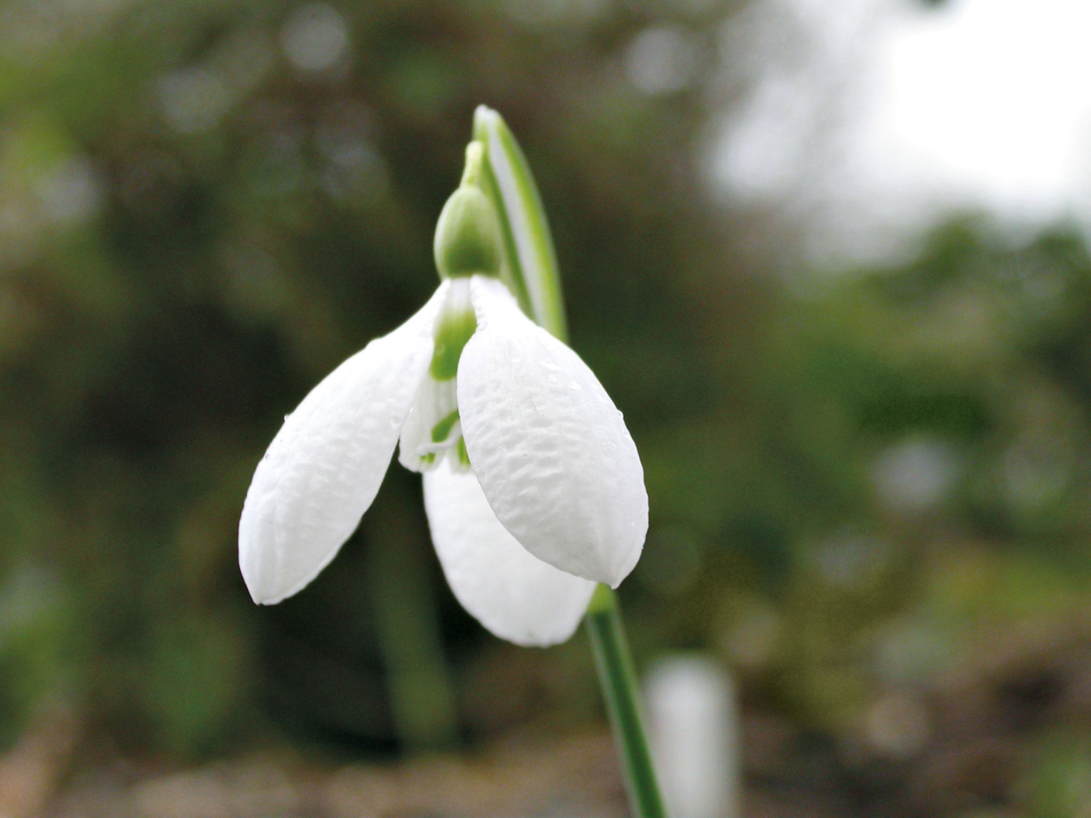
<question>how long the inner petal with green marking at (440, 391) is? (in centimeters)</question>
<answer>1.4 centimeters.</answer>
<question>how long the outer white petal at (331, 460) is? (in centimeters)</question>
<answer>2.3 centimeters.</answer>
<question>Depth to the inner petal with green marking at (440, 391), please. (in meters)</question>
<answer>0.096 meters.</answer>
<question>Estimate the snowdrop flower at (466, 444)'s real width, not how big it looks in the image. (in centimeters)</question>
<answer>2.8 centimeters.</answer>
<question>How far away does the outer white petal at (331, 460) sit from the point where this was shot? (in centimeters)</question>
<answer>8.3 centimeters.</answer>
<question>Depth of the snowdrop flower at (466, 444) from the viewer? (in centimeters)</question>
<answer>8.0 centimeters.</answer>
